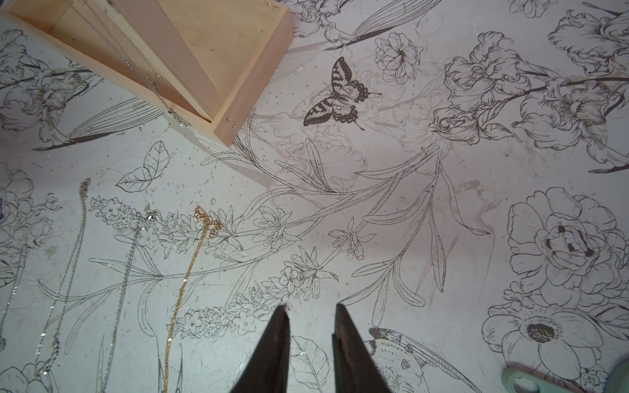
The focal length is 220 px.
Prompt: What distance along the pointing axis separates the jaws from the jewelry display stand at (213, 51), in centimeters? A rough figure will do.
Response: approx. 25 cm

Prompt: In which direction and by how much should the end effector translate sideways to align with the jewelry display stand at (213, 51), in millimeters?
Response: 121 mm left

